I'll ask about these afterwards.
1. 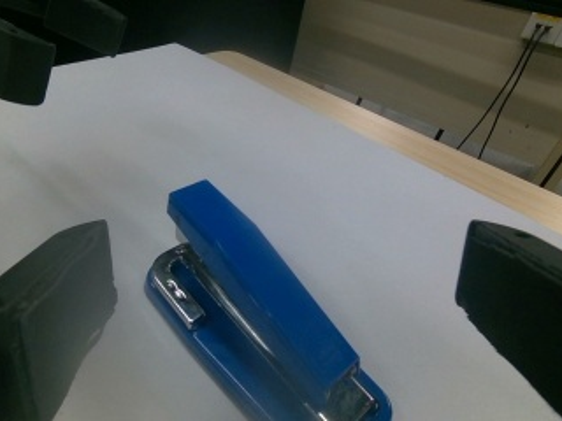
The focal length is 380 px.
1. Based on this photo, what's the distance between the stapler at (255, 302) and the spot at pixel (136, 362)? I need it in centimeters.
6.9 cm.
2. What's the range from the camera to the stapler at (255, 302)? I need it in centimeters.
15.3 cm.
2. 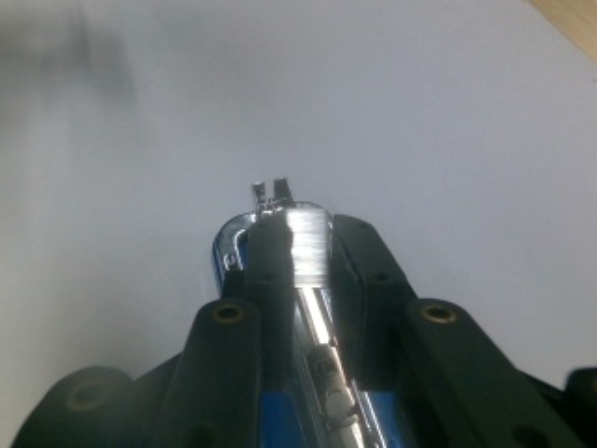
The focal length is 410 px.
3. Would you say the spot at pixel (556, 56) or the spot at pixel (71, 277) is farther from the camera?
The spot at pixel (556, 56).
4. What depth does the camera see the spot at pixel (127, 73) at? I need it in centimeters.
26.0 cm.
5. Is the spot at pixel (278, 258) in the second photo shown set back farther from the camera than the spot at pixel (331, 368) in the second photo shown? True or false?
False.
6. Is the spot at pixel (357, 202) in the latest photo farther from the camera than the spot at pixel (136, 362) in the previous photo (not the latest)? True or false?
True.
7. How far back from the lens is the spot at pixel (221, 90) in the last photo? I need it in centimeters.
25.2 cm.
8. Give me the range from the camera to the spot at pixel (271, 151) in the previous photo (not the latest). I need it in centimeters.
33.2 cm.
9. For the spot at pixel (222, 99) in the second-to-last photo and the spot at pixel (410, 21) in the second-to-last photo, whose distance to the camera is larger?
The spot at pixel (410, 21) in the second-to-last photo.
